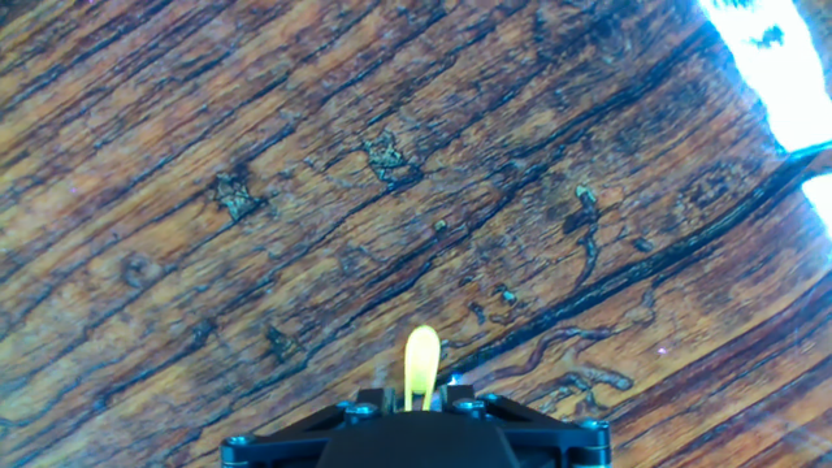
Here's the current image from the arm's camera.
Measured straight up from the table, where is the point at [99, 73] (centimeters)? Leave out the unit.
0.0
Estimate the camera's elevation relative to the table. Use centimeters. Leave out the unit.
29.1
